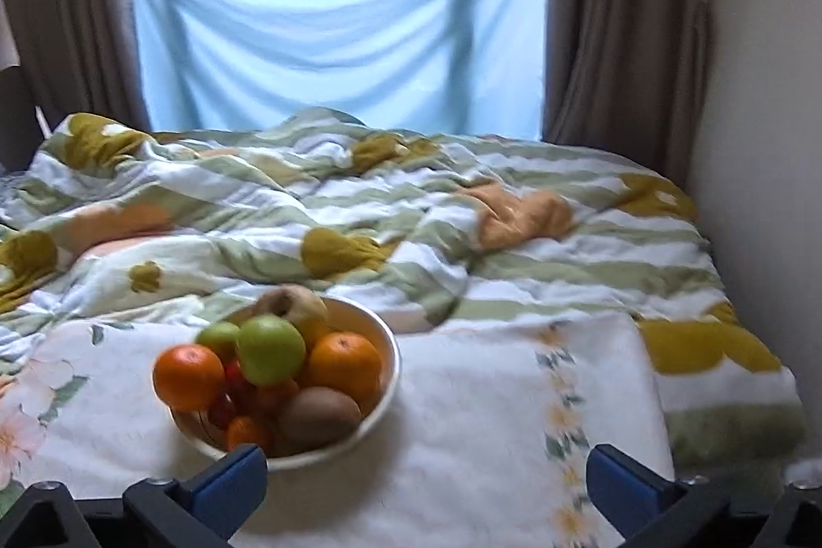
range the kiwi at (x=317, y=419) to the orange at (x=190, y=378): 103 millimetres
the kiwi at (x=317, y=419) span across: 61 millimetres
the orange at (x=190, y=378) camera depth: 361 millimetres
